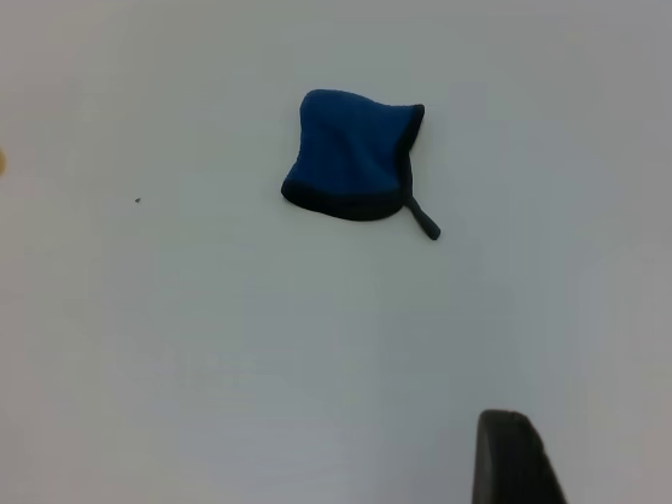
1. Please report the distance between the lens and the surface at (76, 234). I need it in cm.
Looks like 57.9 centimetres.
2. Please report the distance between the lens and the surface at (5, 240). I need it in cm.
Maybe 57.7 centimetres.
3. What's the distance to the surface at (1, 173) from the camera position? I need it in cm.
61.4 centimetres, roughly.
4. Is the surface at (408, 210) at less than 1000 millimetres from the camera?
Yes.
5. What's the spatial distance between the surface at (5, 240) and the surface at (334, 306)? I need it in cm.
Close to 26.5 centimetres.
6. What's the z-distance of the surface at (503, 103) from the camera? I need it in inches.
25.8 inches.
